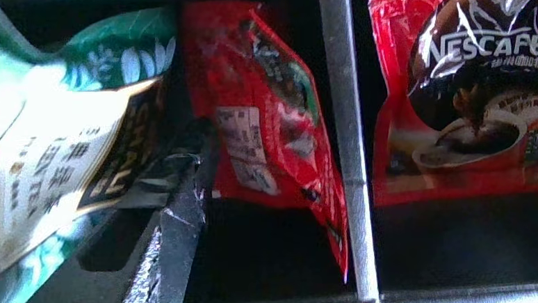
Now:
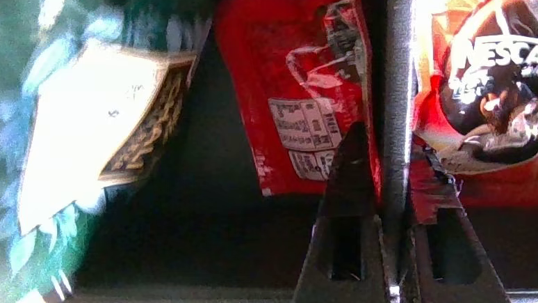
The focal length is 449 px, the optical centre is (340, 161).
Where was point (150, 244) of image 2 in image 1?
out of view
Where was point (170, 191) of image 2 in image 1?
out of view
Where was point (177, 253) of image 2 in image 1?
out of view
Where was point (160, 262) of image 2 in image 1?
out of view
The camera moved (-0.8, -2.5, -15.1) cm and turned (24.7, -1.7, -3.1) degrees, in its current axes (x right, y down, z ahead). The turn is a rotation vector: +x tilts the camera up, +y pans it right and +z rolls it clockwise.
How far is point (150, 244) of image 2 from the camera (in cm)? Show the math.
Same point in image 1: out of view, so can't triangulate
Depth by eye ≈ 17.3 cm
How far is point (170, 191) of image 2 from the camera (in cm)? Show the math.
Same point in image 1: out of view, so can't triangulate
Depth by eye ≈ 19.2 cm
